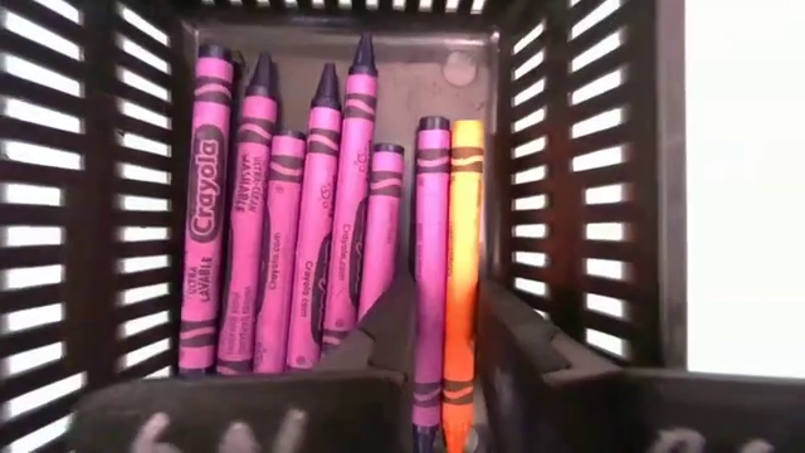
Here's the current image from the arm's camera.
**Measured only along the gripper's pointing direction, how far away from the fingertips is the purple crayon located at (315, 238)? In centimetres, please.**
About 0.7 cm

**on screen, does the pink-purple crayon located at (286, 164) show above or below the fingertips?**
Above

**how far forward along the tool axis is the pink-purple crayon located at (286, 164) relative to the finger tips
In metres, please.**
About 0.016 m

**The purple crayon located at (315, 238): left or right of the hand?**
Left

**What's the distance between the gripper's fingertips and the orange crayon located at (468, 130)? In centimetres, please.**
About 4.5 cm

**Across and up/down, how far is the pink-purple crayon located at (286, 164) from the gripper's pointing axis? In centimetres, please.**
4.5 cm to the left, 3.3 cm up

